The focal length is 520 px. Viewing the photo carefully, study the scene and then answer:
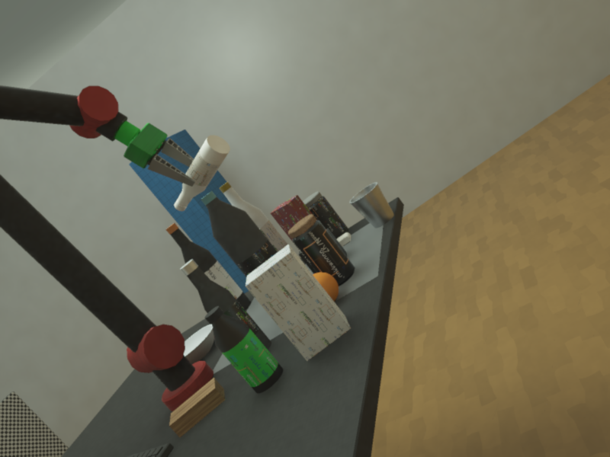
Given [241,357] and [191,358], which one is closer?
[241,357]

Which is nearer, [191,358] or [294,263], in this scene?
[294,263]

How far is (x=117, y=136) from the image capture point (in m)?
1.224

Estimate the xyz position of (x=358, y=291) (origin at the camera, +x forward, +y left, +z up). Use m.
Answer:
(0.976, -0.101, -0.118)

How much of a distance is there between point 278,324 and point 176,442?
1.013 ft

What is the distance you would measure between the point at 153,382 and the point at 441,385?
3.557 ft

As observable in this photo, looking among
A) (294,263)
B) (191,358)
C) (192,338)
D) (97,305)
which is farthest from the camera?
(192,338)

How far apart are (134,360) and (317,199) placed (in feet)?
1.939

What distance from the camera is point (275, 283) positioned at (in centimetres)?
83.3

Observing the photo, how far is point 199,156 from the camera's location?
1.226 metres

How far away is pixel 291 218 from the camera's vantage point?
1.329 metres

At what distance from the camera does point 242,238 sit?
108.5 cm

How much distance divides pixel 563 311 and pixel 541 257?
44.0cm

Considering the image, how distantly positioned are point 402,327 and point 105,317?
5.769 ft

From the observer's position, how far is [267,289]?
833 millimetres

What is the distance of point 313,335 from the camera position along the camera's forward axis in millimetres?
852

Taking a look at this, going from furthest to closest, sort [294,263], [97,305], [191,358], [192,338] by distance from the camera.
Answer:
1. [192,338]
2. [191,358]
3. [97,305]
4. [294,263]

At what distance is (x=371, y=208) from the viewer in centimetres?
122.1

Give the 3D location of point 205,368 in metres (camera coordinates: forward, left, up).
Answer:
(1.097, 0.210, -0.295)

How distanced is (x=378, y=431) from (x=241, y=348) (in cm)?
130.1

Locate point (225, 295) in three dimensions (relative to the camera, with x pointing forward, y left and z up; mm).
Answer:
(1007, 154, -131)

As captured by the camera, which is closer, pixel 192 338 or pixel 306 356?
pixel 306 356

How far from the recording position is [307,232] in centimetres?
104.0
